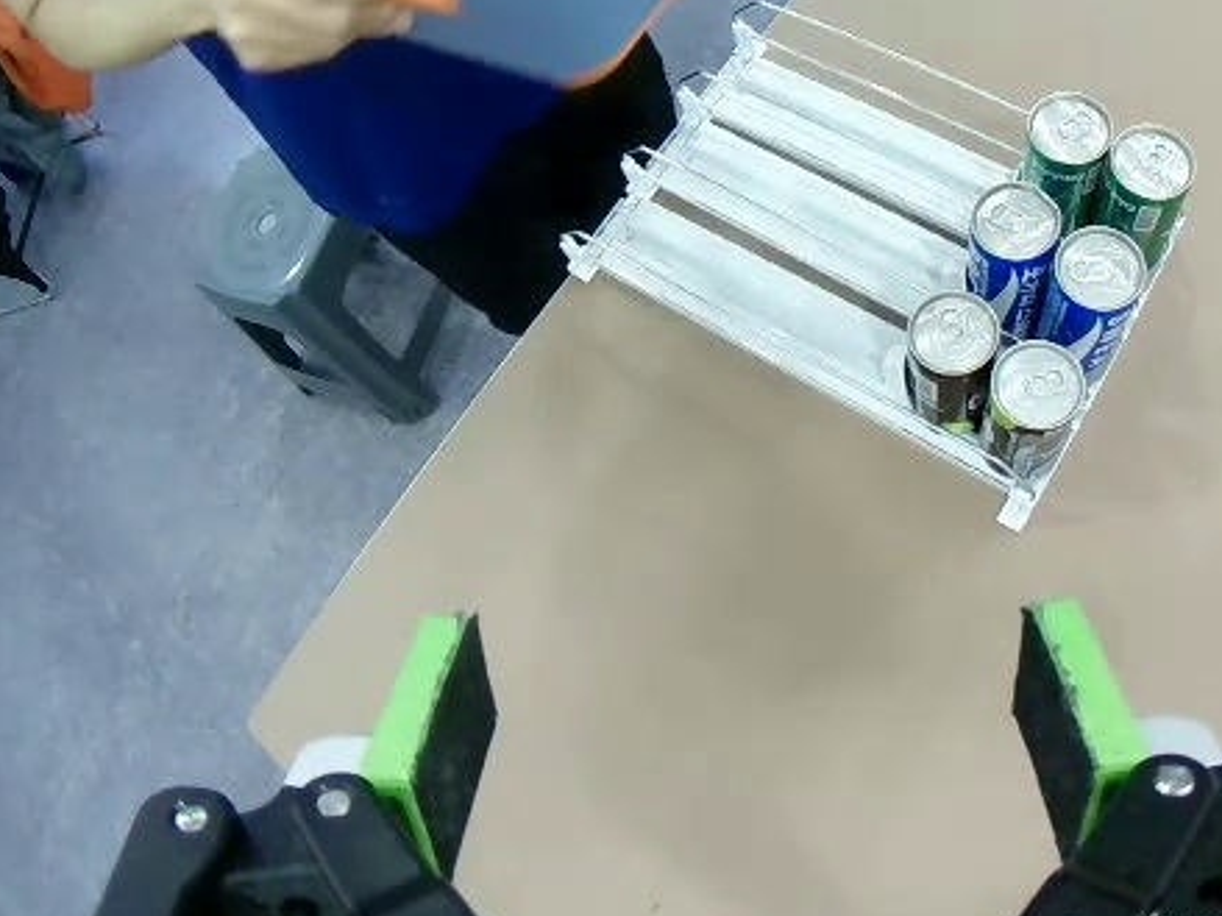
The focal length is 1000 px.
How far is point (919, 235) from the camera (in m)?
0.710
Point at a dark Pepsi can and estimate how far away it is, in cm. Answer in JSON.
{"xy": [1100, 271], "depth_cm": 53.3}
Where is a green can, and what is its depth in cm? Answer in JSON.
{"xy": [1151, 168], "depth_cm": 55.2}
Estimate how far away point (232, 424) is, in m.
1.774
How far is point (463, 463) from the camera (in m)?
0.704
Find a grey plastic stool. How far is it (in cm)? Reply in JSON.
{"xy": [285, 257], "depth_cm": 140.0}
